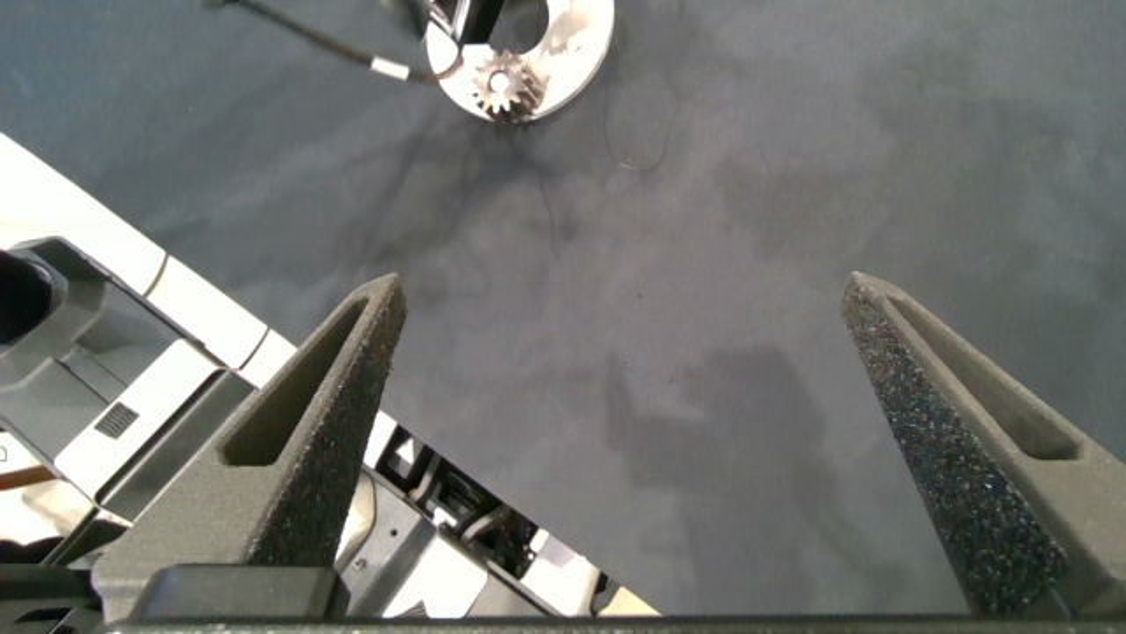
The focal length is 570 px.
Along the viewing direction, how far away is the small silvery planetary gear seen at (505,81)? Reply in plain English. Relative to the camera, the small silvery planetary gear seen at (505,81) sits at a depth of 38.4 cm.
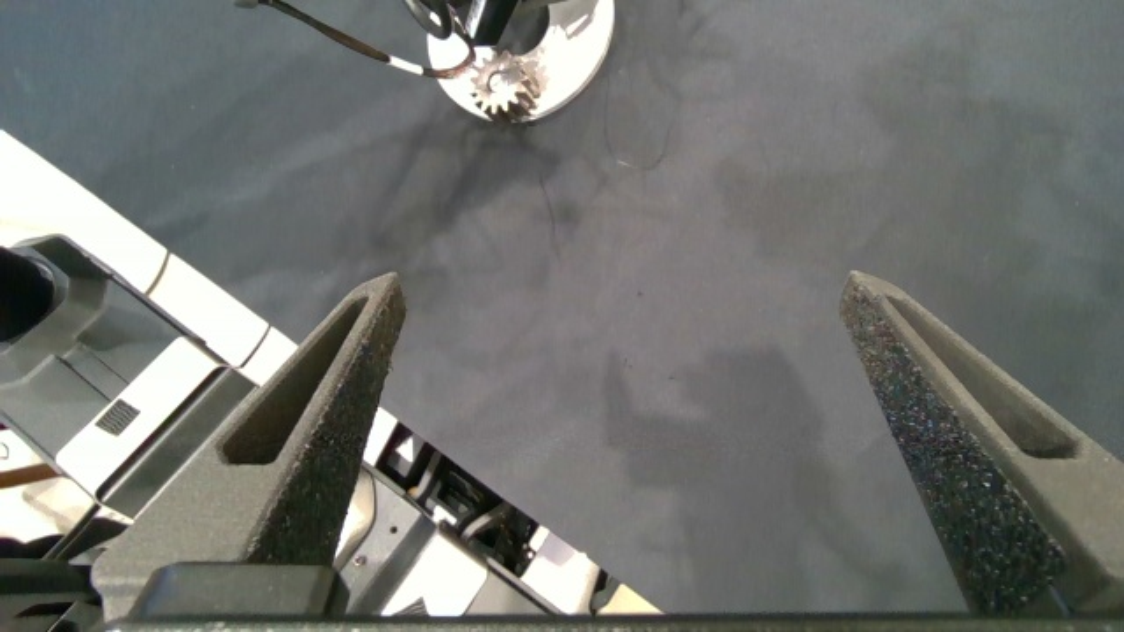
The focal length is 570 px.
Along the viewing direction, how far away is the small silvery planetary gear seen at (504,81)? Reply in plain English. Relative to the camera, the small silvery planetary gear seen at (504,81) sits at a depth of 38.7 cm.
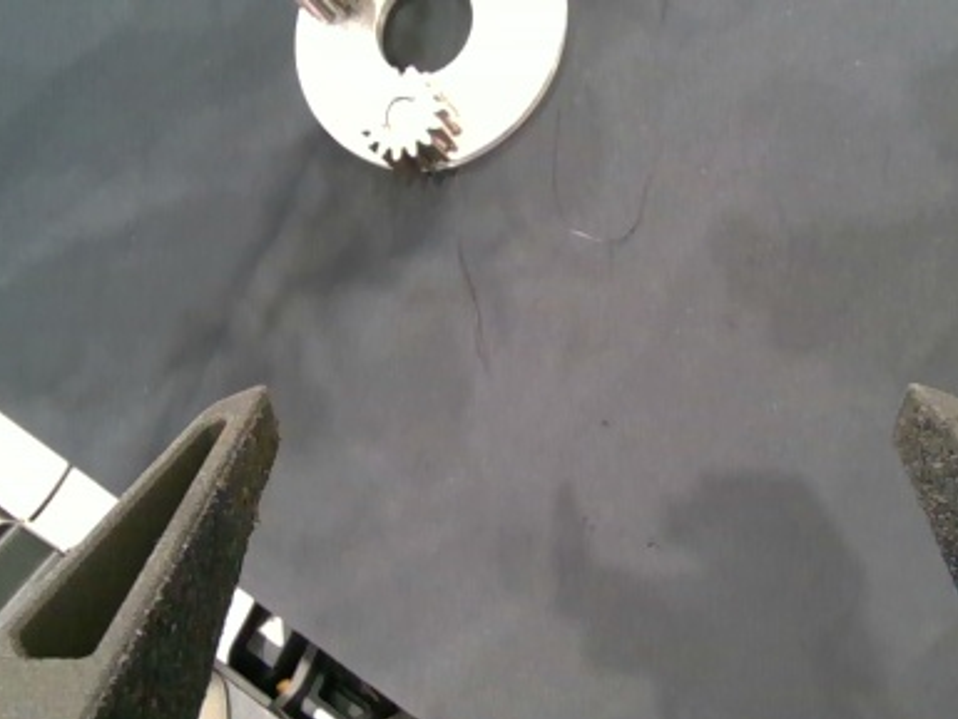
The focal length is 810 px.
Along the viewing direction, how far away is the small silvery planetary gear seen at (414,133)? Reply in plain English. Relative to the camera, the small silvery planetary gear seen at (414,133) sits at a depth of 37.3 cm.
